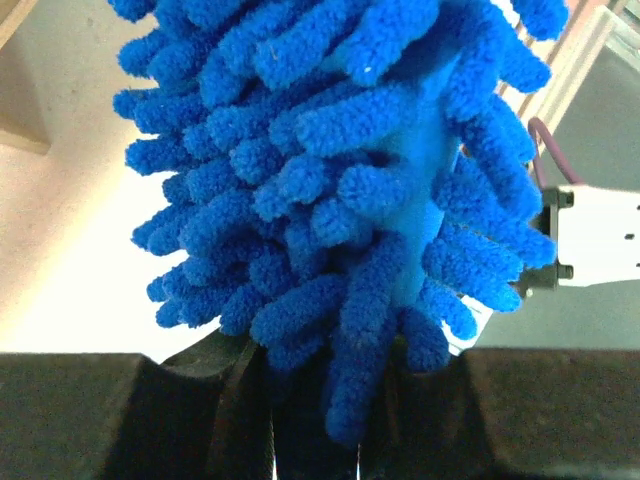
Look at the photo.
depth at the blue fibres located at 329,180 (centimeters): 7.0
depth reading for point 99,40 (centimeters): 34.5
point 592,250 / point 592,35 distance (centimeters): 30.9
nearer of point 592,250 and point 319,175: point 319,175
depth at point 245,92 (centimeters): 7.6
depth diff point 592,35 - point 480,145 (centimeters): 34.6
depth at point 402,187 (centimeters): 6.9
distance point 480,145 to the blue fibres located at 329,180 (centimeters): 2.8
